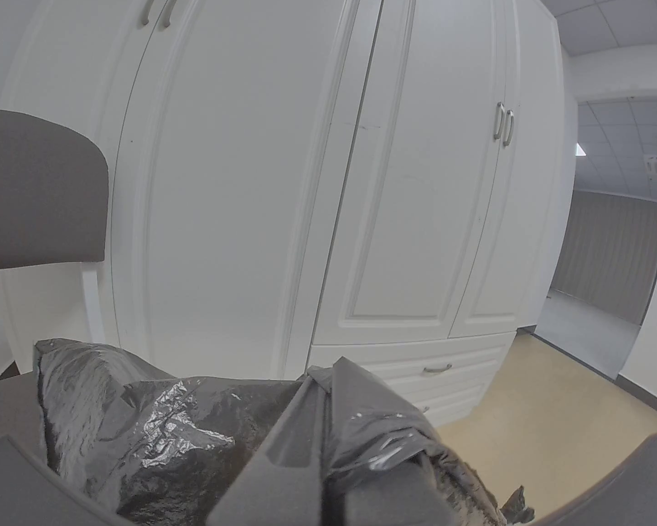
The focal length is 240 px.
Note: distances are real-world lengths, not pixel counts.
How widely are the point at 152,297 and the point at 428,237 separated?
56.4 cm

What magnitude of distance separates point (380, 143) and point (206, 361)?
0.546 metres

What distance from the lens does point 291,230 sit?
40.6cm

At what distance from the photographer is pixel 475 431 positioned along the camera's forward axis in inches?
29.61

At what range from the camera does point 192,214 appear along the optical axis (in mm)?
351

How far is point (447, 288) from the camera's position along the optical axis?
1.816 feet

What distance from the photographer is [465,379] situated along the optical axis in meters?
0.711

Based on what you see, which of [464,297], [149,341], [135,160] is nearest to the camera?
[135,160]

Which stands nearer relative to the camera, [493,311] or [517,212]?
[517,212]

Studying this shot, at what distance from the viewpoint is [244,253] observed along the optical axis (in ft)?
1.294

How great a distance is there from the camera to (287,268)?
1.390 ft

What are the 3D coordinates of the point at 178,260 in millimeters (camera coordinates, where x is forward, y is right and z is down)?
(365, -257, -3)

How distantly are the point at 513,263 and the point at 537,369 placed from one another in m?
1.334

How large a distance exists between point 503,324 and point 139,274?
101.1cm

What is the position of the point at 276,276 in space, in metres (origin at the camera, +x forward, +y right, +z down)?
(0.422, -0.094, 0.024)

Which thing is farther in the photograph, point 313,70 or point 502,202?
point 502,202

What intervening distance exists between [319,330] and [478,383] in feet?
2.398

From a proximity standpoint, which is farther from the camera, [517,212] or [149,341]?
[517,212]

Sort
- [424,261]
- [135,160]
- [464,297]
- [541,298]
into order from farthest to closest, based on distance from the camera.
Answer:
[541,298], [464,297], [424,261], [135,160]

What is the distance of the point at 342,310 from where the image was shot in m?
0.482

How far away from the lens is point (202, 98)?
0.301 metres

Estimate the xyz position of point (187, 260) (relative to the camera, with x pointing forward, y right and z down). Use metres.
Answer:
(0.369, -0.242, -0.003)

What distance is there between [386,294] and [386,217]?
16.6 cm
